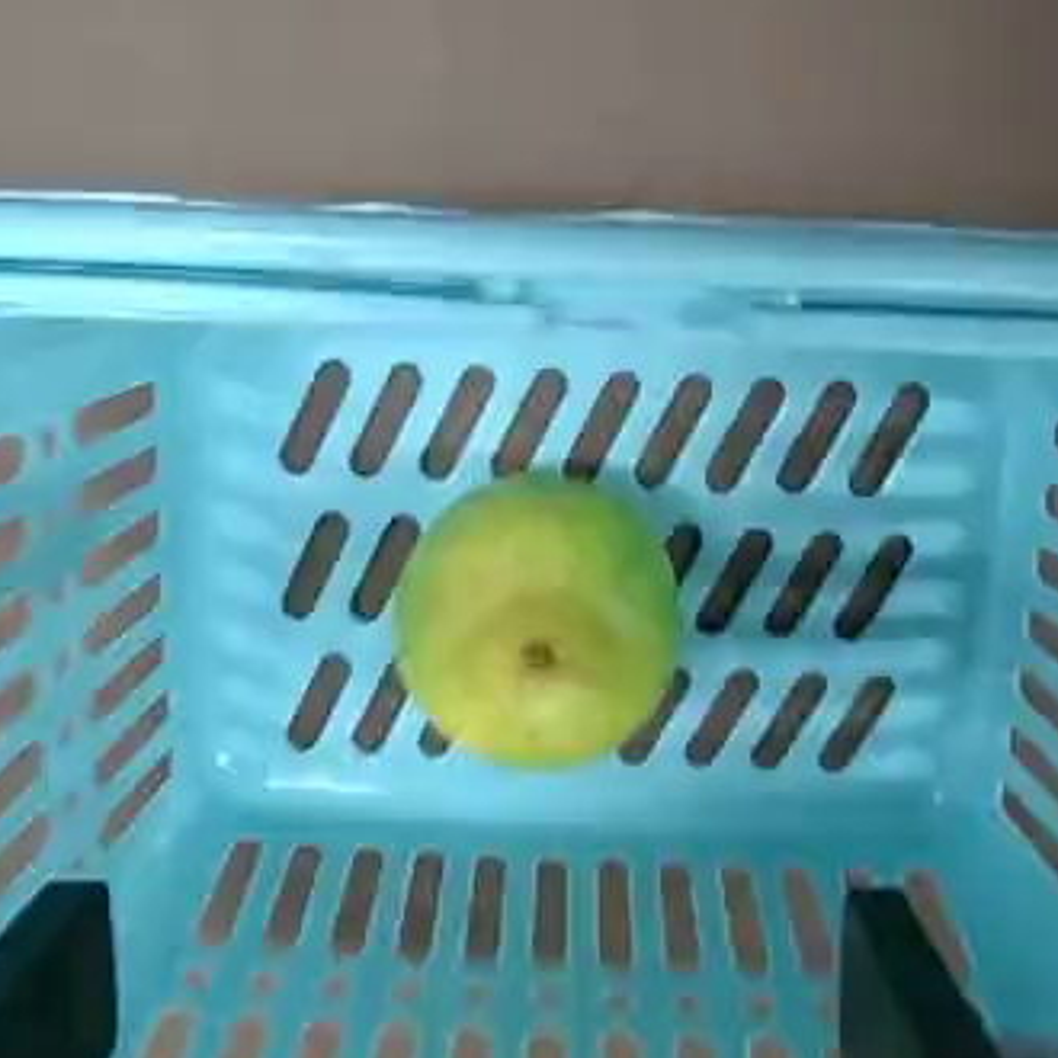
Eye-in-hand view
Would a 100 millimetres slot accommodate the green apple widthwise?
yes
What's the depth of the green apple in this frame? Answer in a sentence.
From the lens, the green apple is about 326 millimetres away.
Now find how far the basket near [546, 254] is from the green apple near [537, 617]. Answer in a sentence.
The direct distance between the green apple and the basket works out to 150 millimetres.
